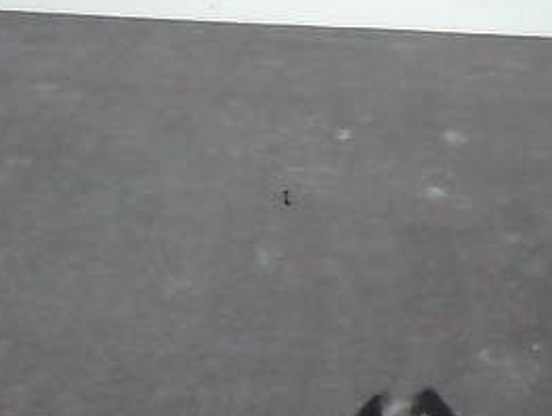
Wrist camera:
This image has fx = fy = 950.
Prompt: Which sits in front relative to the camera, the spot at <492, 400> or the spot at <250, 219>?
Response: the spot at <492, 400>

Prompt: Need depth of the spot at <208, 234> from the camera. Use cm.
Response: ~44.9 centimeters

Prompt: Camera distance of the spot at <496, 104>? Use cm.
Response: ~59.4 centimeters

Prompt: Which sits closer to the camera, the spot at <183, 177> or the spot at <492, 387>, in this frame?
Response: the spot at <492, 387>

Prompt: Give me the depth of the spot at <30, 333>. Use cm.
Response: ~38.4 centimeters

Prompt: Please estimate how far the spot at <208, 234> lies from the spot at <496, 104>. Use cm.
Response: ~23.7 centimeters

